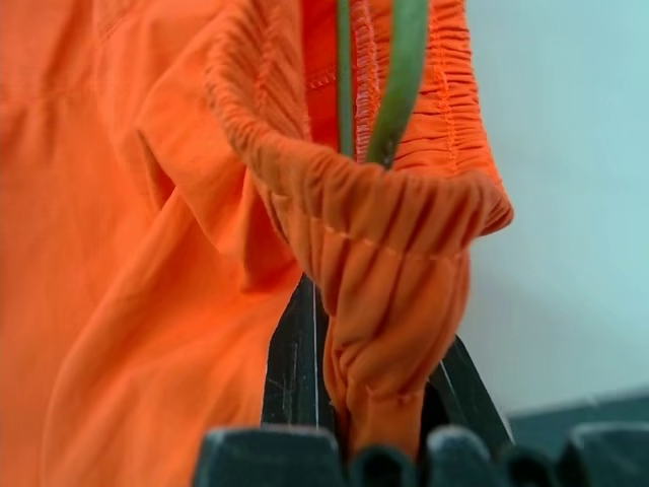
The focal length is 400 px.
how far away is the waistband at (x=395, y=304) from the camera in this shot

~0.062 metres.

How far off is pixel (x=442, y=317) from whoever took this picture?

~0.062 metres.

Tell me the distance from the viewpoint to pixel (x=310, y=377).

~0.063 metres.

Check: pixel (x=362, y=401) nearer than 0.04 metres to camera?

No.

I'm checking: pixel (x=361, y=406) further than 0.03 metres from the camera?

Yes.

Along the viewing direction, how far away is pixel (x=310, y=314)?

~0.072 metres.

How much distance separates the camera from pixel (x=366, y=205)?

~0.061 metres.

